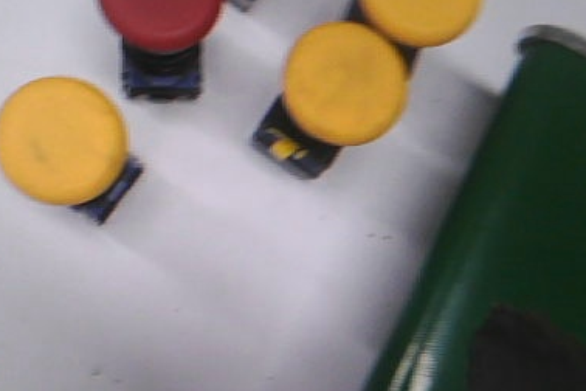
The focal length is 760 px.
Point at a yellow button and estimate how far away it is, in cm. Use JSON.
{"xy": [61, 135], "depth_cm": 21.8}
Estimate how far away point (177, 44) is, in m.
0.23
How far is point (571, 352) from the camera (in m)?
0.09
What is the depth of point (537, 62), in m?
0.24
